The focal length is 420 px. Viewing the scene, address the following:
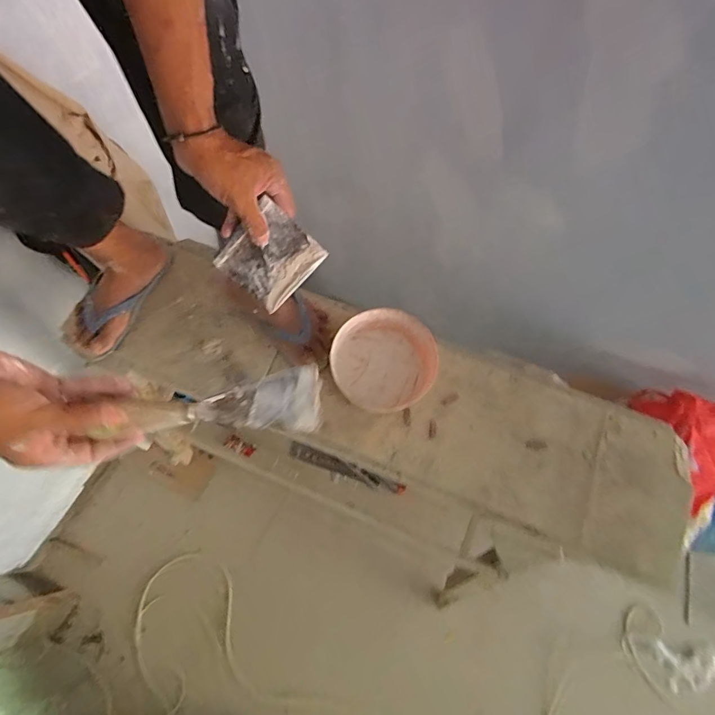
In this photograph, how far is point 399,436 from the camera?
731 mm

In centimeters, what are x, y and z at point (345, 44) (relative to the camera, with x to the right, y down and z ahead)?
(-2.2, -59.2, 80.0)

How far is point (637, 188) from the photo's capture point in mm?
767

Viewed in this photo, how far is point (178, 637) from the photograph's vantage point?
1.57m

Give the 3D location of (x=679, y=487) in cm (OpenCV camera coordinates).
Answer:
(52.8, 21.3, 69.5)

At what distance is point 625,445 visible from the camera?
0.74 m

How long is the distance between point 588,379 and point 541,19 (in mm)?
1018

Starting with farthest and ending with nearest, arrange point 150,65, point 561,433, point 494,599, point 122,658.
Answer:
point 494,599
point 122,658
point 561,433
point 150,65

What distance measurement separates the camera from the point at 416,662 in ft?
5.38

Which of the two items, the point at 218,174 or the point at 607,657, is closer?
the point at 218,174

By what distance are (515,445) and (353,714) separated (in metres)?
1.42

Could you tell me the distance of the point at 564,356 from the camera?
139.2 cm

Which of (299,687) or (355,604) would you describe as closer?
(299,687)

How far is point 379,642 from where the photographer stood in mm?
1676

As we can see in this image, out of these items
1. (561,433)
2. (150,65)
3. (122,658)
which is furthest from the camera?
(122,658)

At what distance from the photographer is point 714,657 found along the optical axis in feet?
5.09

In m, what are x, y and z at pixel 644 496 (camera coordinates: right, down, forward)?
(0.478, 0.232, 0.706)

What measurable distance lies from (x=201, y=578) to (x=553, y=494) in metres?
1.46

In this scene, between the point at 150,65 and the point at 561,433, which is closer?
the point at 150,65

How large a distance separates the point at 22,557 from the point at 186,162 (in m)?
1.79

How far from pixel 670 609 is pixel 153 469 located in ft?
6.87

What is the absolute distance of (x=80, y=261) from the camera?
1.02 meters

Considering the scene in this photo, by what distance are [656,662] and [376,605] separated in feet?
3.46
